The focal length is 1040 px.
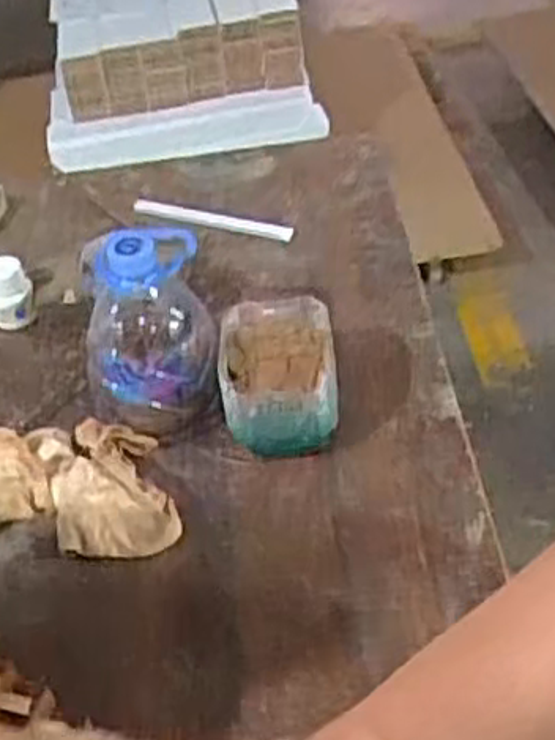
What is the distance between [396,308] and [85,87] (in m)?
1.264

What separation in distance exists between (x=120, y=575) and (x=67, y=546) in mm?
41

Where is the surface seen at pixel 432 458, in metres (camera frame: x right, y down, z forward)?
(0.105, 0.060, 0.700)

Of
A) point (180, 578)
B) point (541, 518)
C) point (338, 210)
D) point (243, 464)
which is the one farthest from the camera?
point (541, 518)

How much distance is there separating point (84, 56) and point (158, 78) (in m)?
0.133

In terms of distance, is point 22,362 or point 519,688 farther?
point 22,362

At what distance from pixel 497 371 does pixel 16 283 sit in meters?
1.155

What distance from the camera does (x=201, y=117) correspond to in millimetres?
2011

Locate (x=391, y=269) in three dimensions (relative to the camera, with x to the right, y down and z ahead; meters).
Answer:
(0.091, -0.079, 0.850)

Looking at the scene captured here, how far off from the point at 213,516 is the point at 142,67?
4.461 ft

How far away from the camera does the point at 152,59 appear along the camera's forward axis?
191.0 centimetres

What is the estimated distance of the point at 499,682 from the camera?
360 mm

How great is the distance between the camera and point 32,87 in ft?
7.934

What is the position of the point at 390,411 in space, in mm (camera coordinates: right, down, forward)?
(79, 29, 733)

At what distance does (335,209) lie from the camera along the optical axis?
92.3cm

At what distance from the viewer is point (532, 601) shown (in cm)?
38.3

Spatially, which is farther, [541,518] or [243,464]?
[541,518]

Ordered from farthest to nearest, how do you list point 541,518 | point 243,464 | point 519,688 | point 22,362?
point 541,518, point 22,362, point 243,464, point 519,688

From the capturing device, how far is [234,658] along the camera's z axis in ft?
1.954

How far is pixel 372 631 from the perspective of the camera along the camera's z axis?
1.981ft

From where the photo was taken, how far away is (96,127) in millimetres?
1956

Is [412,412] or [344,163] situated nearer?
[412,412]

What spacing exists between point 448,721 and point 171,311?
0.441 m
